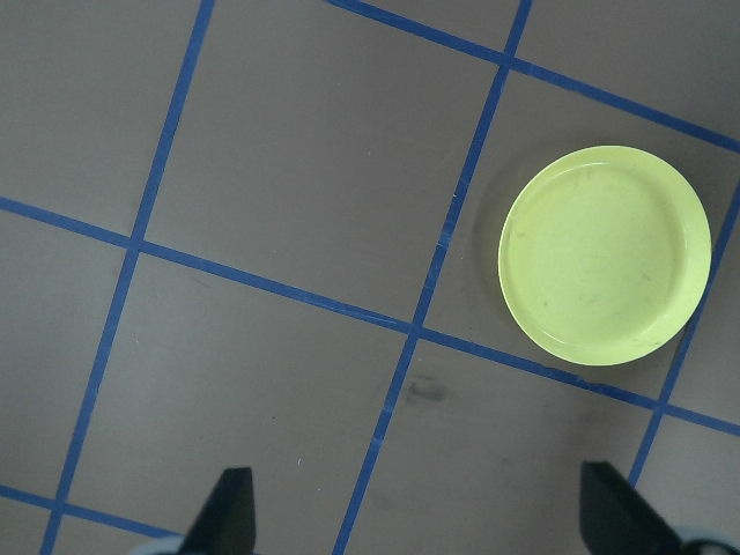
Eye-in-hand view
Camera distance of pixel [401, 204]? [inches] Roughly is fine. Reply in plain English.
Pixel [401, 204] appears at a camera distance of 17 inches.
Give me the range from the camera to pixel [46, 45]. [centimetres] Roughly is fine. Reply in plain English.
From the lens, pixel [46, 45] is about 41 centimetres away.
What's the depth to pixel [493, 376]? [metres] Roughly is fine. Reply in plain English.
From the viewpoint of this photo, pixel [493, 376] is 0.47 metres away.
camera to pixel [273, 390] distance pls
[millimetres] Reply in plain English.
The distance from the camera to pixel [273, 390] is 454 millimetres.
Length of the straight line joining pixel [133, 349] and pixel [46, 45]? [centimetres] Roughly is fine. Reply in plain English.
distance from pixel [133, 349] to pixel [46, 45] is roughly 25 centimetres
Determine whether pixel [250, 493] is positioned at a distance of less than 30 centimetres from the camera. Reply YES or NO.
YES
